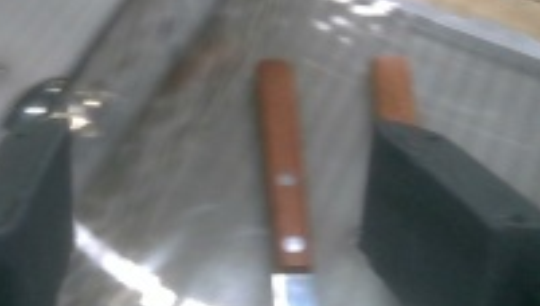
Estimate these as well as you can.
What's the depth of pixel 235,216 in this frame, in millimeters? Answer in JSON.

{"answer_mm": 241}

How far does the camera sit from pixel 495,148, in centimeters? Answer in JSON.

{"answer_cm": 27.5}

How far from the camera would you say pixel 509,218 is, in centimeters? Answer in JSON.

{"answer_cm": 7.5}

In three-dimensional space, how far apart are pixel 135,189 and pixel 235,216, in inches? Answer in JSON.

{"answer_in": 2.3}

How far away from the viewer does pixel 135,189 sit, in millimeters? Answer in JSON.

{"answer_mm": 194}

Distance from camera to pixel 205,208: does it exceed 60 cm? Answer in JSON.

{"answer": false}

